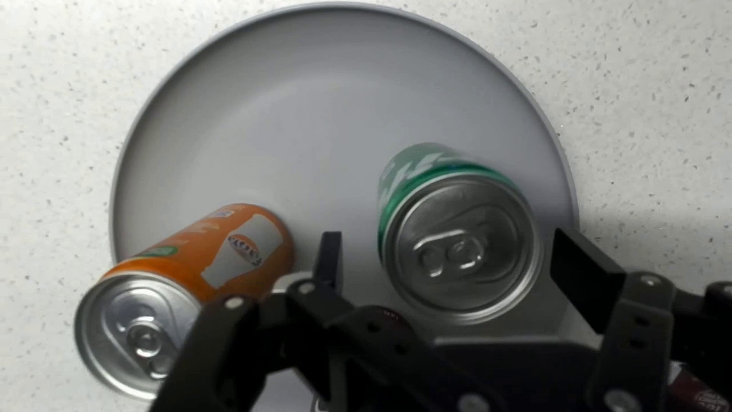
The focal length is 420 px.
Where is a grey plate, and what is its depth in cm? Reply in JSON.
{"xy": [329, 83], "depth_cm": 23.0}
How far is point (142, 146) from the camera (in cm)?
23.2
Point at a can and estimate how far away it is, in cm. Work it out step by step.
Position in the image: (230, 255)
Opposite edges: (91, 370), (267, 210)
Span in the image = √((267 − 91)² + (370 − 210)²) = 238 px
True span ≈ 11.0 cm
Distance = focal length × true span / span in the image = 420 × 11.0 / 238 = 19.4 cm
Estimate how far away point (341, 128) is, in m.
0.235
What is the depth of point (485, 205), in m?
0.137
